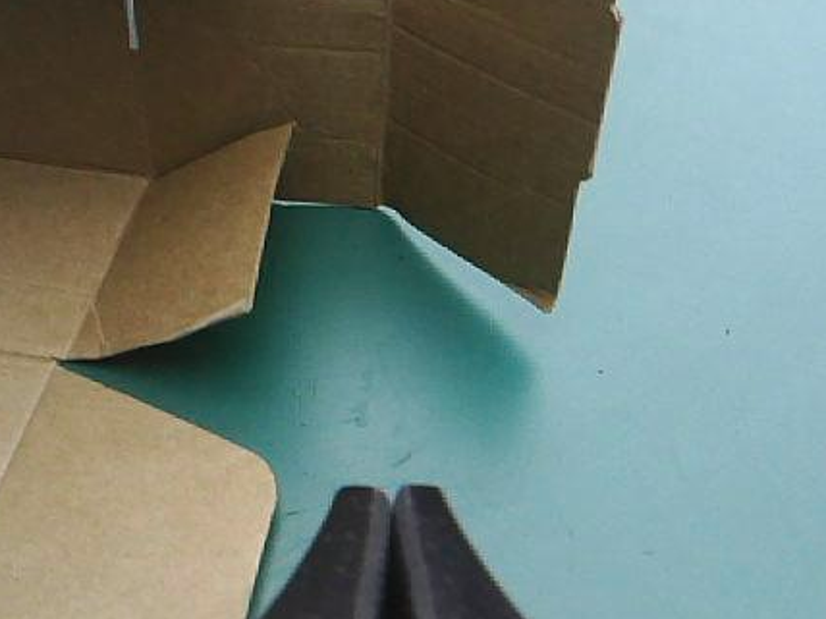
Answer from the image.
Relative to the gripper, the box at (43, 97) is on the left.
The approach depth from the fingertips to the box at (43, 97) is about 291mm.
